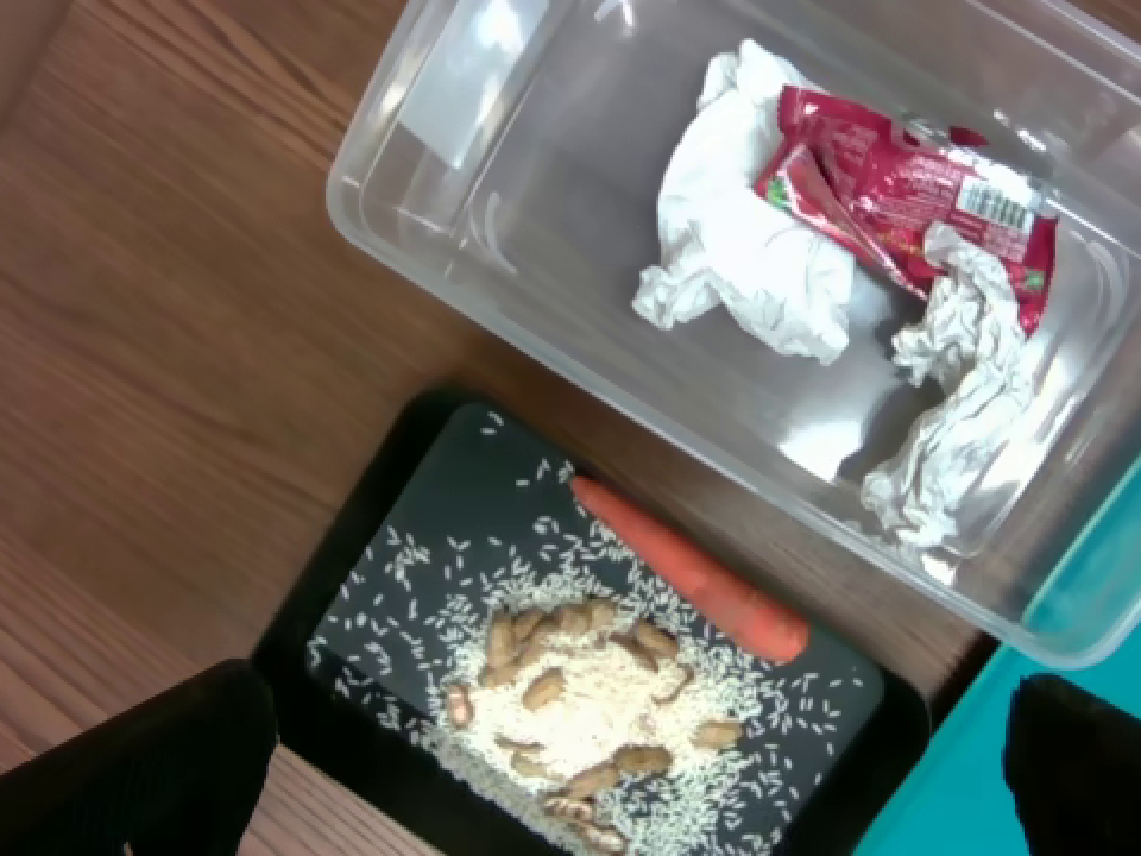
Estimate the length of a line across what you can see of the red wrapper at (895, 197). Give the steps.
True size: about 12.3 cm
Endpoints: (773, 157), (1053, 250)
Size in pixels = sqrt((1053 - 773)^2 + (250 - 157)^2) = 295 px
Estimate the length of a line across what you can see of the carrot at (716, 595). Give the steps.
True size: about 12.0 cm
Endpoints: (580, 503), (800, 652)
Size in pixels = sqrt((800 - 580)^2 + (652 - 503)^2) = 266 px
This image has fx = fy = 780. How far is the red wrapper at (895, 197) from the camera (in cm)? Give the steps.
Distance from the camera = focal length * true size / size in pixels = 780 * 12.3 / 295 = 32.5 cm
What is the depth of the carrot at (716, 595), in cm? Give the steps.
Distance from the camera = focal length * true size / size in pixels = 780 * 12.0 / 266 = 35.2 cm
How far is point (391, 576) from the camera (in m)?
0.379
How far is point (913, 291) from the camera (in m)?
0.315
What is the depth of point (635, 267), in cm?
36.1
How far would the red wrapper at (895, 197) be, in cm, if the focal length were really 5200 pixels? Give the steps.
Distance from the camera = focal length * true size / size in pixels = 5200 * 12.3 / 295 = 216.8 cm
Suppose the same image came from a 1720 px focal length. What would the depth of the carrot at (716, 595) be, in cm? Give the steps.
Distance from the camera = focal length * true size / size in pixels = 1720 * 12.0 / 266 = 77.6 cm
